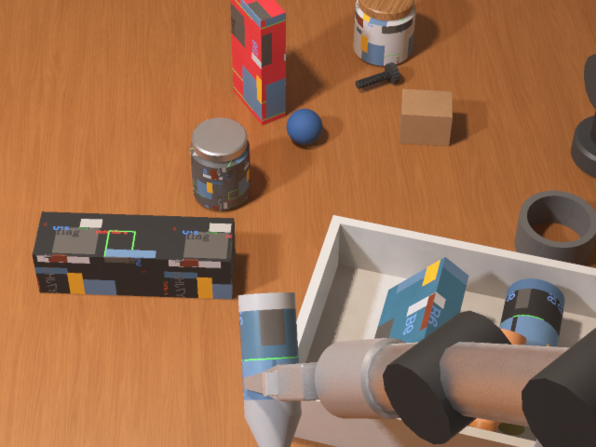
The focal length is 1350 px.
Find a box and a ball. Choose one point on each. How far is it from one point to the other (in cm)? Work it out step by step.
Box: at (259, 57), depth ≈ 170.9 cm
Ball: at (304, 127), depth ≈ 173.2 cm
Difference in the image plane ≈ 10.4 cm
Depth difference = 173.2 - 170.9 = 2.3 cm
Straight-line distance = √(difference in the image plane² + depth difference²) = √(10.4² + 2.3²) = 10.7 cm
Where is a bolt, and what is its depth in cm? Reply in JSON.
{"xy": [387, 74], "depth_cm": 183.5}
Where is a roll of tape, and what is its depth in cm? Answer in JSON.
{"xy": [560, 213], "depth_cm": 166.2}
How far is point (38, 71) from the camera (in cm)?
186.0
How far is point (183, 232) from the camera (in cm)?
156.6
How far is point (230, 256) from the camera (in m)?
1.542
